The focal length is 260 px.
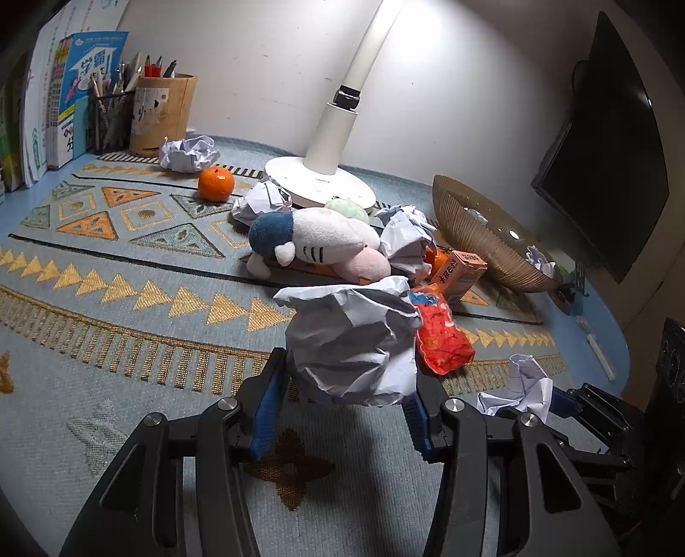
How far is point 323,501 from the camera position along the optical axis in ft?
0.313

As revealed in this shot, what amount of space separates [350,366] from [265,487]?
78 millimetres

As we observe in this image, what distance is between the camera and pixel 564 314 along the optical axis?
1.342 feet

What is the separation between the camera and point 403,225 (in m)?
0.229

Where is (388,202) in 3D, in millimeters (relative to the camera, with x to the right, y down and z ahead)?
(79, -132, 399)

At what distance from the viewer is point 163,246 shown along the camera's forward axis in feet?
0.569

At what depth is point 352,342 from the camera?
8.4cm

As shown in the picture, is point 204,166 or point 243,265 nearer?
point 243,265

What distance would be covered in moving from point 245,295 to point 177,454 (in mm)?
123

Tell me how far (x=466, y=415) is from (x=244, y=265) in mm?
177

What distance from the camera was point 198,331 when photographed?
139mm

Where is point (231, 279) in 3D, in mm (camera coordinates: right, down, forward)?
(-77, -4, 177)

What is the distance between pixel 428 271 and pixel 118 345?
0.820 ft

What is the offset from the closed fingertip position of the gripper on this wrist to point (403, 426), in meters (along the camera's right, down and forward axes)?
(0.040, 0.051, 0.011)

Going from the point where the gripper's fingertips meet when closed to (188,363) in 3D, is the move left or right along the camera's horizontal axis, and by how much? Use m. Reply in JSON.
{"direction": "left", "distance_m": 0.083}

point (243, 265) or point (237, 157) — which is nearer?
point (243, 265)

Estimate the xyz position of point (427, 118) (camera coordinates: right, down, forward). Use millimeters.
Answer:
(150, -286, 367)

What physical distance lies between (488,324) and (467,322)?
38 mm

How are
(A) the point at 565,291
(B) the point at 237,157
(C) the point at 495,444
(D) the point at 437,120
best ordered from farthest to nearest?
(A) the point at 565,291 → (D) the point at 437,120 → (B) the point at 237,157 → (C) the point at 495,444

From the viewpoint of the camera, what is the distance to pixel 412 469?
12.1 cm

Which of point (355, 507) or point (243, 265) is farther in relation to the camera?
point (243, 265)

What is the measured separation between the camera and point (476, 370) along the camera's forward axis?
19.8cm

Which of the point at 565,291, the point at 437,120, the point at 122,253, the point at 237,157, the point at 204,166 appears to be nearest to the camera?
the point at 122,253

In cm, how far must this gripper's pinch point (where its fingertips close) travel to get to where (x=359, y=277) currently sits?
8.6

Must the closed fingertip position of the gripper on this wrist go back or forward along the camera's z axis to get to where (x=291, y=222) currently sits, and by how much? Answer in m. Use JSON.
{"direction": "forward", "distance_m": 0.042}

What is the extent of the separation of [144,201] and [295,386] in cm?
23.1

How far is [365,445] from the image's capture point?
12.6cm
